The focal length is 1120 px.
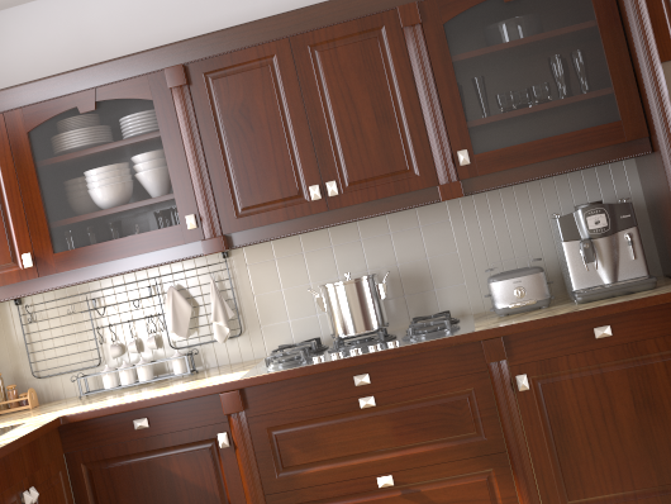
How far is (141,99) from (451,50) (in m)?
1.11

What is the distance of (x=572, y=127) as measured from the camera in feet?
12.6

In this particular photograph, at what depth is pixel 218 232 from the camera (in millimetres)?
3967

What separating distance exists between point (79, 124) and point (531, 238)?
1.75 metres

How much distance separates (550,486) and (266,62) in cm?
172

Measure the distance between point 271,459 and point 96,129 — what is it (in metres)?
1.34

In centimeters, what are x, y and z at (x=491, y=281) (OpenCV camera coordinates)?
(54, 10, 401)

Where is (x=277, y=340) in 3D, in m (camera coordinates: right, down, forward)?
(-0.23, 0.35, 4.45)

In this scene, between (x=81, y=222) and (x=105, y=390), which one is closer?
(x=81, y=222)

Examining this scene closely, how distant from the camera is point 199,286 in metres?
4.47

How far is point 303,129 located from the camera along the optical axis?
155 inches

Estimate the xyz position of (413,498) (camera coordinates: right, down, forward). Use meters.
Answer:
(0.26, 0.82, 3.83)

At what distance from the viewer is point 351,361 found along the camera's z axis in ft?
12.4

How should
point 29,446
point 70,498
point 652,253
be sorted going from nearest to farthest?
point 29,446
point 70,498
point 652,253

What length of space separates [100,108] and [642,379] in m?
2.08

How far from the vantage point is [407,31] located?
12.7 feet

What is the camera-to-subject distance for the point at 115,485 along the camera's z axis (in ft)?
12.9

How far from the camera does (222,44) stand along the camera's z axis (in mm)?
3973

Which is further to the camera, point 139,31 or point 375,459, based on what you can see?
point 139,31

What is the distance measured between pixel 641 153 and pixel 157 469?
197cm

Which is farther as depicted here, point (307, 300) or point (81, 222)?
point (307, 300)

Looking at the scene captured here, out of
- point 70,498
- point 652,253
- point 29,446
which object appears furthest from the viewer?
point 652,253

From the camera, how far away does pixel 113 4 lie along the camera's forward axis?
14.7 ft
